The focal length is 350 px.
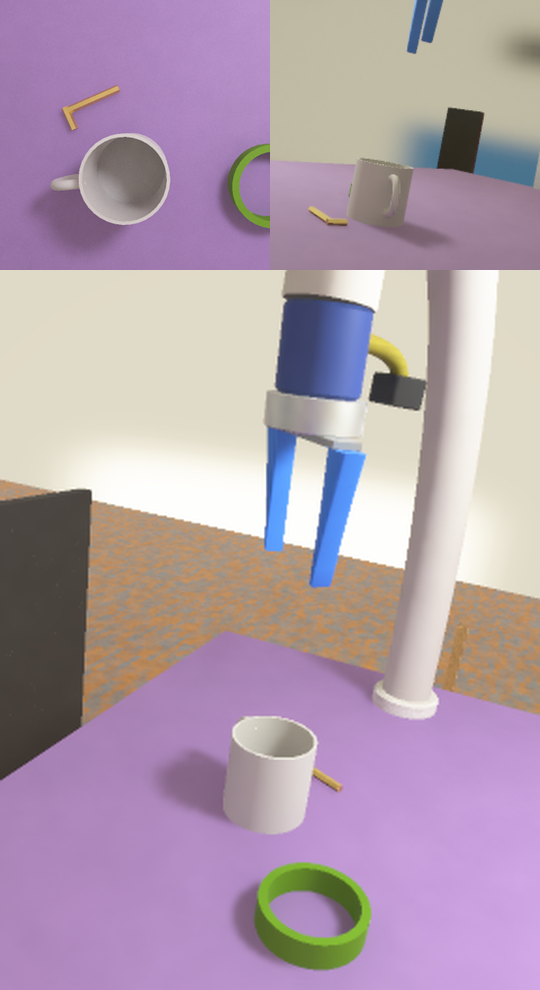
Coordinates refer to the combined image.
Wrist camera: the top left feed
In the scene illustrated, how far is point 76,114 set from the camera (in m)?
0.40

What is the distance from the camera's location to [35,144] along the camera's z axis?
15.92 inches

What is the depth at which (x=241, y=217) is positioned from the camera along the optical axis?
389mm

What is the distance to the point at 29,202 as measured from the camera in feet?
1.33

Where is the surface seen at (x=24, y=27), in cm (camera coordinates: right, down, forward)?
(-12.5, -12.3, 40.4)

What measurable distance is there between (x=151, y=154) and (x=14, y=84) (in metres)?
0.18

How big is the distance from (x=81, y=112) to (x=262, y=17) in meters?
0.23

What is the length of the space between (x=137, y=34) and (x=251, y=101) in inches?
5.92

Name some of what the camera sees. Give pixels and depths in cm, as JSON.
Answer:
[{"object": "mug", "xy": [121, 178], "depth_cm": 39.4}, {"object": "hex key", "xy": [87, 103], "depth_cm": 39.2}]

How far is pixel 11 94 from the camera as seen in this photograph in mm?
406

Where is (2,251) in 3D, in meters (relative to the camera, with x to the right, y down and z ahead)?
(-0.155, 0.137, 0.409)

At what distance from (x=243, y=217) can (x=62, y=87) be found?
0.26 m

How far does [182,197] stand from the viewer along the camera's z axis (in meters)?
0.39

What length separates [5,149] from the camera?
0.41 m

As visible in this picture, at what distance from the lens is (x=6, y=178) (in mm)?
407
